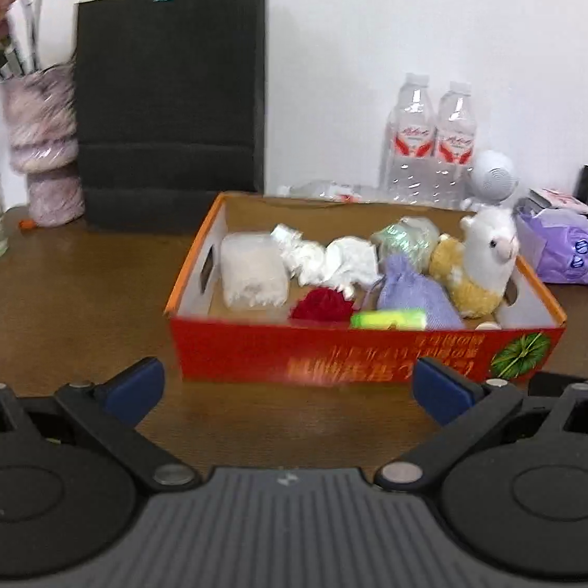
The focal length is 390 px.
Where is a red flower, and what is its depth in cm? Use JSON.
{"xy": [321, 304], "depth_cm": 34.3}
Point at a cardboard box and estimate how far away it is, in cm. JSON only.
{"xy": [219, 344], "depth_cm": 27.0}
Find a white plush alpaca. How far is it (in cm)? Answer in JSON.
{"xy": [475, 271], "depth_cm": 34.1}
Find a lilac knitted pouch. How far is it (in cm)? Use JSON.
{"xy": [408, 289], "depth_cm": 34.8}
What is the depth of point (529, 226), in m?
0.449
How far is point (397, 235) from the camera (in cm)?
41.4
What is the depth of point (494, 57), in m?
0.462
